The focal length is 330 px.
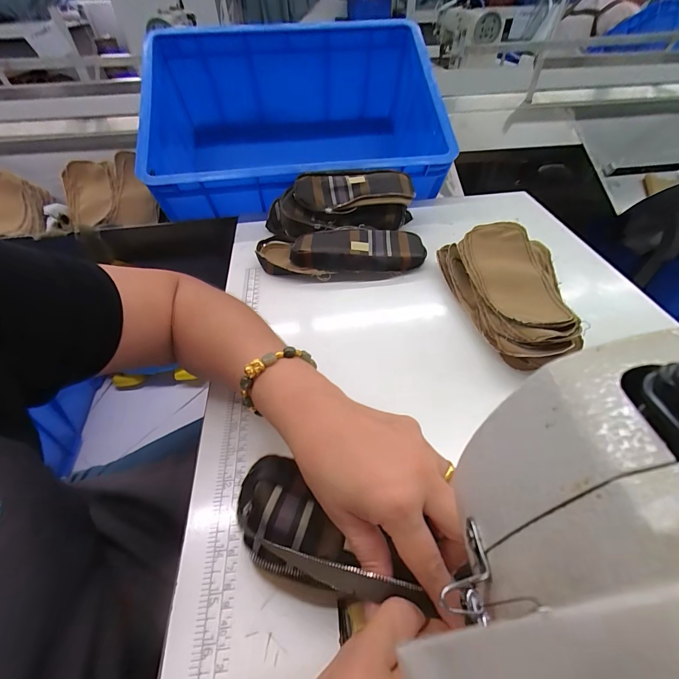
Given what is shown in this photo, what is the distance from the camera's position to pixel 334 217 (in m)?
0.493

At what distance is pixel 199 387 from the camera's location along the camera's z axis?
0.763 m

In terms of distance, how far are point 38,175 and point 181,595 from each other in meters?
0.948

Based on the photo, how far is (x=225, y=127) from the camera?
75.3cm

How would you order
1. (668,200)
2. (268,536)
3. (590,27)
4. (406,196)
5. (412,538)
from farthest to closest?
(590,27)
(668,200)
(406,196)
(268,536)
(412,538)

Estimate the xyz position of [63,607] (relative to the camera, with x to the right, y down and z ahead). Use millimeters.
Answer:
(-205, 199, 249)

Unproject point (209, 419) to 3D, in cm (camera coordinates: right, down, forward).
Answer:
(-12.6, 7.7, 32.3)

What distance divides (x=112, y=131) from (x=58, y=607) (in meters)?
0.917

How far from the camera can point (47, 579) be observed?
23.1 centimetres

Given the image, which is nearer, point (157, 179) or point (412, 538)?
point (412, 538)

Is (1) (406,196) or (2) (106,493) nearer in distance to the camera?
(2) (106,493)

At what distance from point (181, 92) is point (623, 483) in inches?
34.85

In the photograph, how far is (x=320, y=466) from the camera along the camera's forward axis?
211 mm

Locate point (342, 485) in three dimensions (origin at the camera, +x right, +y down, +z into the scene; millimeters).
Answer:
(2, 88, 202)

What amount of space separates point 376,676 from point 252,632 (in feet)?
0.344

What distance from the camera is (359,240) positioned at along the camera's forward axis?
0.465m

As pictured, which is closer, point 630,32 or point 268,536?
point 268,536

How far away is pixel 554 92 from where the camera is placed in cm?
89.2

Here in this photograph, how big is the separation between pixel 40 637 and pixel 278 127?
90.0cm

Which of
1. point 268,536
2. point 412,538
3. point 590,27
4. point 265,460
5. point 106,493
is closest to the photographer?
point 412,538

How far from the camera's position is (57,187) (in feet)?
2.502

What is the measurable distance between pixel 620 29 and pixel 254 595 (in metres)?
2.068

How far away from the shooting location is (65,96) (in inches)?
29.45
